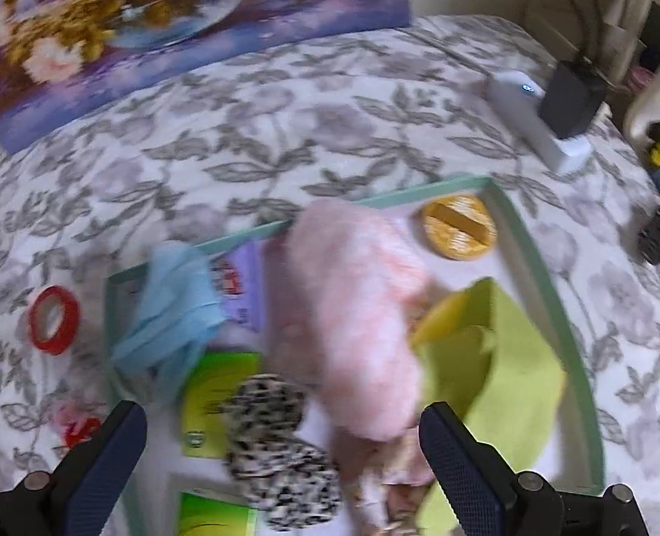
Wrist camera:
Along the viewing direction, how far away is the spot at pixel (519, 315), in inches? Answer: 6.9 in.
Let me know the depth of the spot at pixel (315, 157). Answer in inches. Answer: 12.0 in.
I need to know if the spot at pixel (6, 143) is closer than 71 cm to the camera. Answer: Yes.
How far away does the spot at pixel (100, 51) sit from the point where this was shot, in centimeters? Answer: 32.6 cm.
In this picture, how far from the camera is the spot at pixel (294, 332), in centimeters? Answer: 21.4 cm.
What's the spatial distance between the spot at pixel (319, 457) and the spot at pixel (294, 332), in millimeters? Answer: 76 mm.
